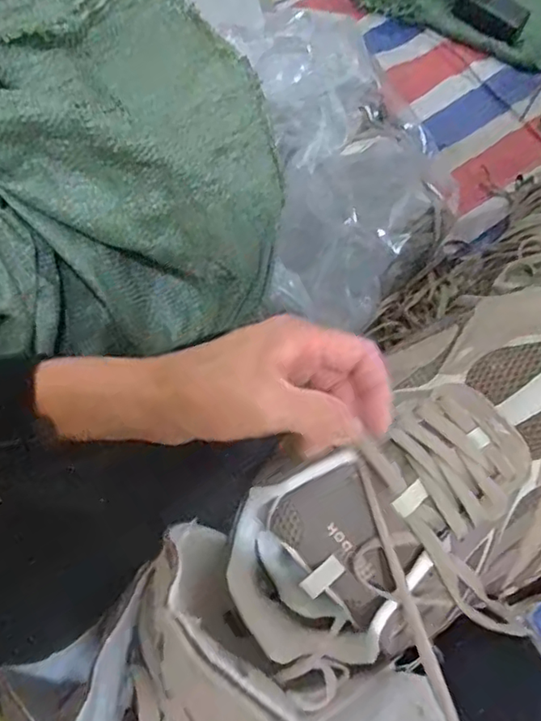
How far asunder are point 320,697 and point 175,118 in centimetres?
40.8

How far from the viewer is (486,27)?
1043mm

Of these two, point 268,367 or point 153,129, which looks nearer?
point 268,367

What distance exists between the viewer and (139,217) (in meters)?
0.47

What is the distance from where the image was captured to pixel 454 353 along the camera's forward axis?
33.6cm

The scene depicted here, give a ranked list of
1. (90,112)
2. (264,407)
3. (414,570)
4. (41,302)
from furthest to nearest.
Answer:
(41,302) → (90,112) → (414,570) → (264,407)

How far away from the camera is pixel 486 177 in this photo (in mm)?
957

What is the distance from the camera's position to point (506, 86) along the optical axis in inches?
40.27

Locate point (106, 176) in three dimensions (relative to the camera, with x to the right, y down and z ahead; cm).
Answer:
(-12.9, -14.4, 45.5)

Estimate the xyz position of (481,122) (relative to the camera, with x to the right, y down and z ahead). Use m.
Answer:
(0.364, -0.410, 1.012)

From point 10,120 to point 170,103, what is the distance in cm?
11.9

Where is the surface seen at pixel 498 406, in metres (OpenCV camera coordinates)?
(0.120, 0.024, 0.306)

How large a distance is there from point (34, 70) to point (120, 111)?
0.07 m

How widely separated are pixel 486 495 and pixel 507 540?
0.123ft

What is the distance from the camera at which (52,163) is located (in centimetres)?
44.4

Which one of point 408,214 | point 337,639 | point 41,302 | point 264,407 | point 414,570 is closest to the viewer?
point 264,407

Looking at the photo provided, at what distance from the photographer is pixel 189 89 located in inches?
18.23

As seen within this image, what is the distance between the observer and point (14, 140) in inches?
16.67

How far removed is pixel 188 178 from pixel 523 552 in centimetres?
35.1

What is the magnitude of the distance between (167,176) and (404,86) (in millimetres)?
755

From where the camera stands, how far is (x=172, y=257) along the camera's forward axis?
50.4cm

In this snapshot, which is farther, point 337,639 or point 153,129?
point 153,129

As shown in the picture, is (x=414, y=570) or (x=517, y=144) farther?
(x=517, y=144)
